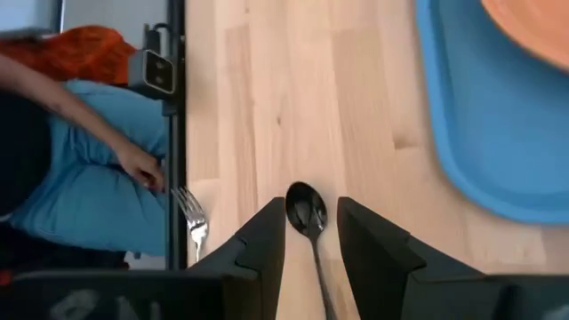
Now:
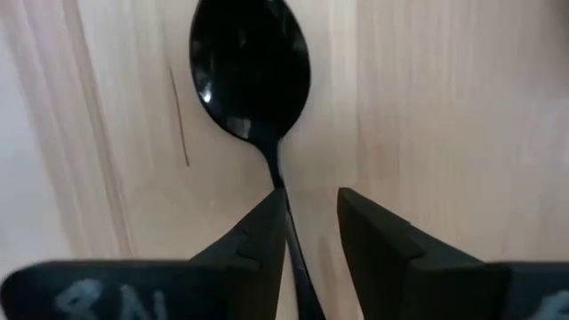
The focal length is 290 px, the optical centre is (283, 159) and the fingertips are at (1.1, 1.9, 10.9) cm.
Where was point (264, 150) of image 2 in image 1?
[312, 238]
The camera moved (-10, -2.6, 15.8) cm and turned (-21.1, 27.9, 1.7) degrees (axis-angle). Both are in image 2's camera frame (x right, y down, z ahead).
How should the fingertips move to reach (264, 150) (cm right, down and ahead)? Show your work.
Same point in image 1: (312, 238)
Lens distortion: small
Corrected for the turn = (312, 238) rotated by (21.1, -27.9, -1.7) degrees = (165, 130)
Parallax in x = 165 − 264 = -99 px
Pixels from centre = 165 − 283 = -118 px
Depth = (focal length × move right − pixels from centre × move ahead) ÷ parallax = (290 × (-10) − (-118) × 15.8) ÷ (-99) = (-2900 − (-1864.4)) ÷ (-99) = -1035.6 ÷ (-99) = 10.5 cm
Right of the camera = (x − centre x) × depth ÷ focal length = (264 − 283) × 10.5 ÷ 290 = -0.7 cm
Down from the camera = (y − centre y) × depth ÷ focal length = (150 − 159) × 10.5 ÷ 290 = -0.3 cm
From the fingertips = (right, down, depth) − fingertips = (-0.7, -0.3, 10.5) − (1.1, 1.9, 10.9) = (-1.8, -2.2, -0.4) cm
Between the fingers? no
